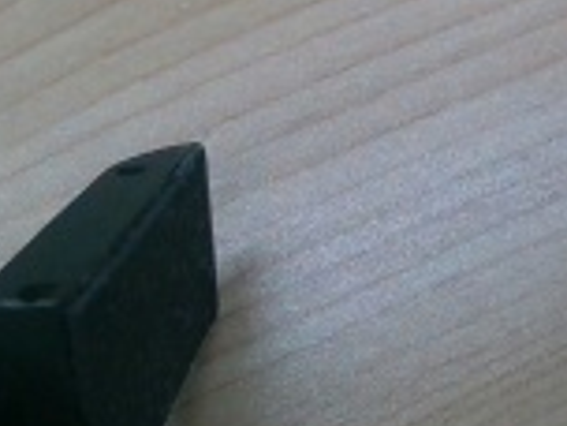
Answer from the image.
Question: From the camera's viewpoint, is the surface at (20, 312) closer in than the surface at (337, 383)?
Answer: yes

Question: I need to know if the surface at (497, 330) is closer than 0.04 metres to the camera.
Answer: no

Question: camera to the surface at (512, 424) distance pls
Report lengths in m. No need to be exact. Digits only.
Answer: 0.10

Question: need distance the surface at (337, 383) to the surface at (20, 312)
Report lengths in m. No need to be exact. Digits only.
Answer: 0.05

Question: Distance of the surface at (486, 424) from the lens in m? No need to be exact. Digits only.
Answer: 0.10

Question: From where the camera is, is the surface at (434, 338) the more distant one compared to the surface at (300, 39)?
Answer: no

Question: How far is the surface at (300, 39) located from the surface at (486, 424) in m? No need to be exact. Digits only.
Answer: 0.07

